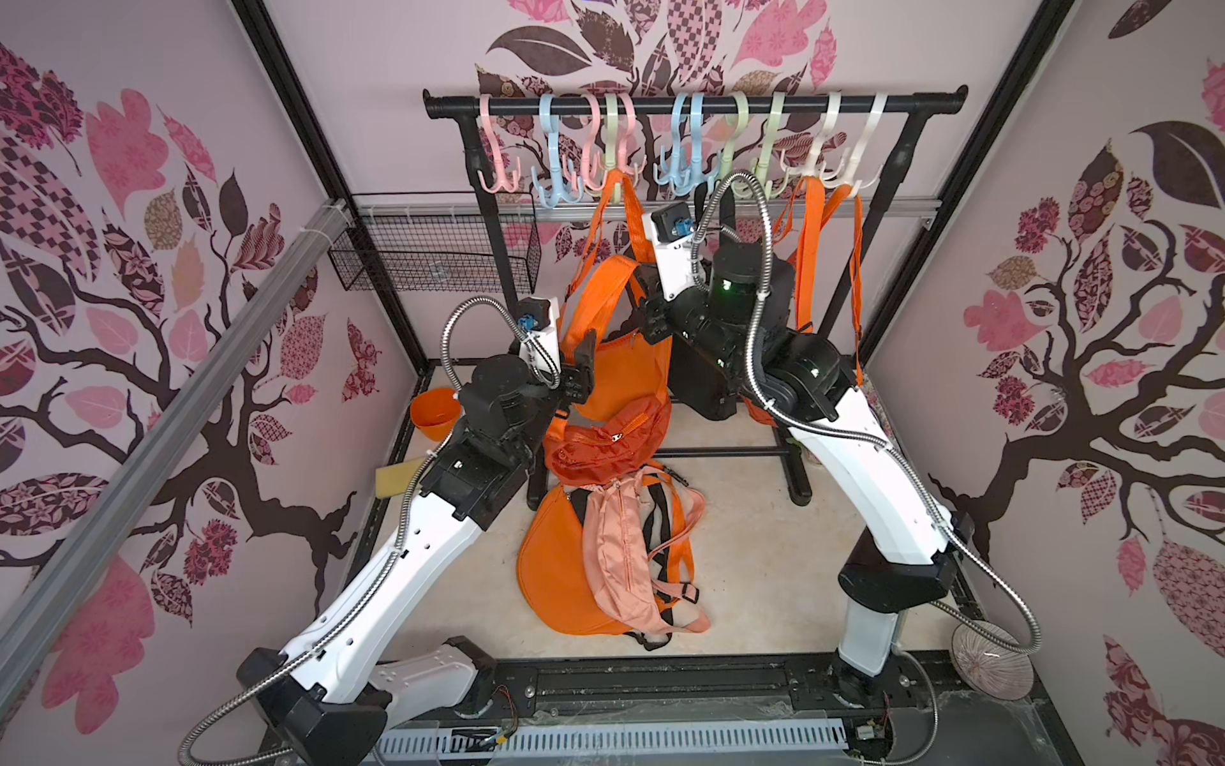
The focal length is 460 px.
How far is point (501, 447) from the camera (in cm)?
47.2
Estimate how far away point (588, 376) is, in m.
0.58
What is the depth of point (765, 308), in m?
0.40
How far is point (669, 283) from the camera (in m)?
0.49
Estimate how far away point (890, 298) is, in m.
1.10
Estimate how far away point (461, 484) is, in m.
0.46
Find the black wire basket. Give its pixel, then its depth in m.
(497, 253), 0.716 m
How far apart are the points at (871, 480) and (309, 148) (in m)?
1.02
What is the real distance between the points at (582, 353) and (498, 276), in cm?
27.2
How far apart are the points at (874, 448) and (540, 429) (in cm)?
34.0
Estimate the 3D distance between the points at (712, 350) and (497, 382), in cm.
21.3
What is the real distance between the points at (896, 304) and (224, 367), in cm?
129.3
